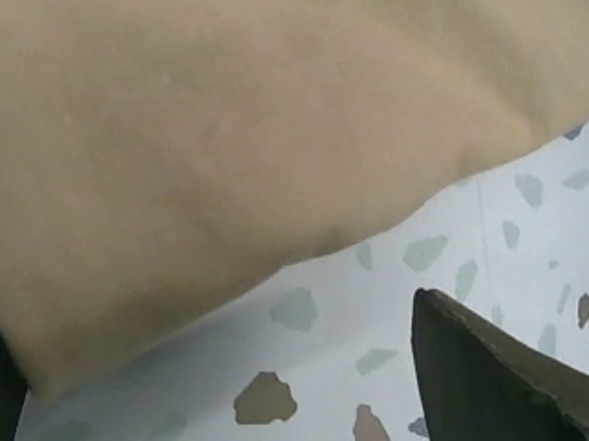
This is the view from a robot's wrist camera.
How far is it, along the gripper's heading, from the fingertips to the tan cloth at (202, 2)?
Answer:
That'd be 5.1 cm.
